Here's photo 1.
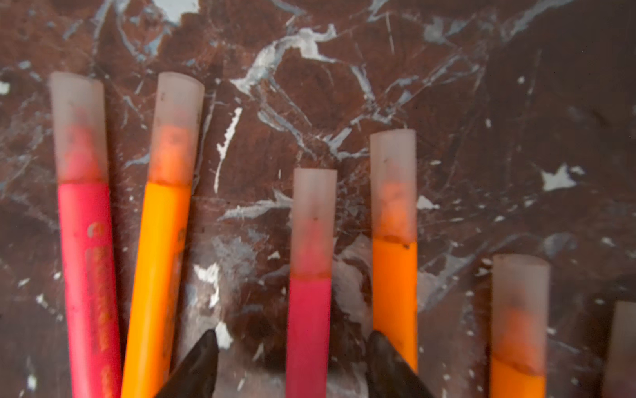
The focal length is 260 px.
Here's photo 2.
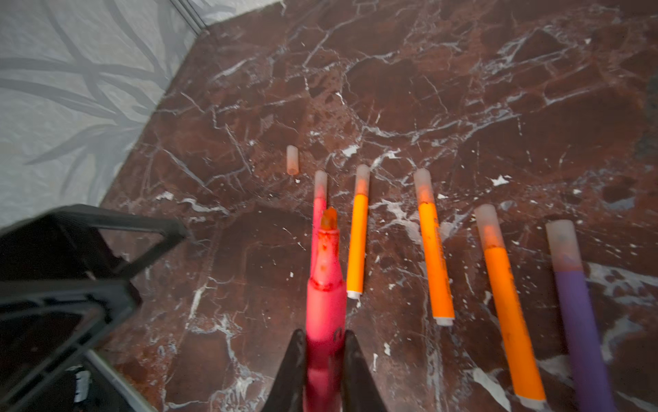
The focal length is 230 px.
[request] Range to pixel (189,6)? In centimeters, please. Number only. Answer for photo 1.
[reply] 9.4
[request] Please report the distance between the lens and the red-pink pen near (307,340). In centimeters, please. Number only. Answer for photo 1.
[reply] 8.8
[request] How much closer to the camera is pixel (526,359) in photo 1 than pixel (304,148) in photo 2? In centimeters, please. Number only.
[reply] 22.4
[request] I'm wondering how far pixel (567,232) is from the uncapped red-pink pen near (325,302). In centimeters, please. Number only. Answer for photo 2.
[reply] 20.5
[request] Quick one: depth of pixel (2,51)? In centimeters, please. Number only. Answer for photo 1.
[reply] 8.9
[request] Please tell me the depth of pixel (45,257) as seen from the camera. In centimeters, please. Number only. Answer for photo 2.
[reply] 14.7
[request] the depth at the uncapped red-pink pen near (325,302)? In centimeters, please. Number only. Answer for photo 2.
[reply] 8.0
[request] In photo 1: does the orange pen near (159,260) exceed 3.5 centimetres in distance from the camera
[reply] Yes.
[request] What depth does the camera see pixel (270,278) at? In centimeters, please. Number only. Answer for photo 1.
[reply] 10.4
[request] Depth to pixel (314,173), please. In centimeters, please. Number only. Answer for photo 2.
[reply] 30.3
